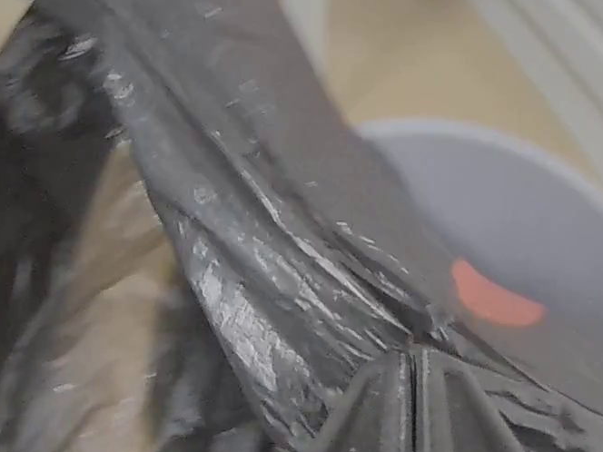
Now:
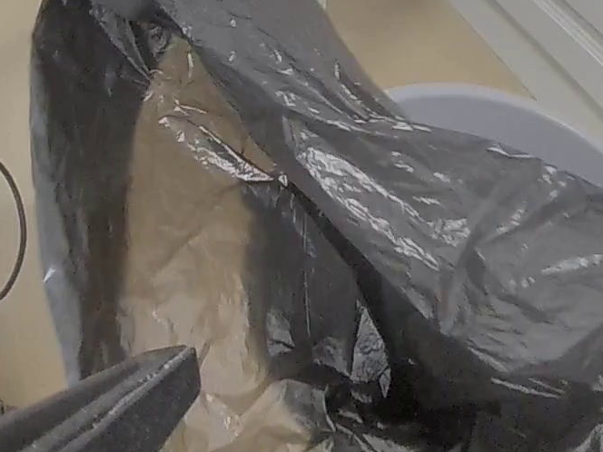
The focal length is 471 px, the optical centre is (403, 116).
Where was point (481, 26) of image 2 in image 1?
[509, 36]
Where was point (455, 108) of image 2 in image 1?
[442, 148]
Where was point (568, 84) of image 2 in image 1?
[596, 107]
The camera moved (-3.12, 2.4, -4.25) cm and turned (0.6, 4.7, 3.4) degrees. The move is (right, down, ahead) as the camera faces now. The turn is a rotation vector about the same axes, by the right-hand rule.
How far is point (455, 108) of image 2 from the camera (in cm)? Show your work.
Same point in image 1: (442, 148)
Lens distortion: small
With the camera's turn undone = (442, 148) rotated by (-0.6, -4.7, -3.4) degrees = (405, 152)
Disparity in x = 405 - 455 = -50 px
Pixels from centre = 405 - 403 = 2 px
Depth = (focal length · move right - pixels from centre · move ahead) / disparity = (471 · (-3.12) - 2 · (-4.25)) / (-50) = (-1469.52 - (-8.5)) / (-50) = -1461.02 / (-50) = 29.2 cm
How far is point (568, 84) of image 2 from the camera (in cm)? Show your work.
Same point in image 1: (596, 107)
Lens distortion: too large to triangulate
Estimated depth ≈ 58.9 cm
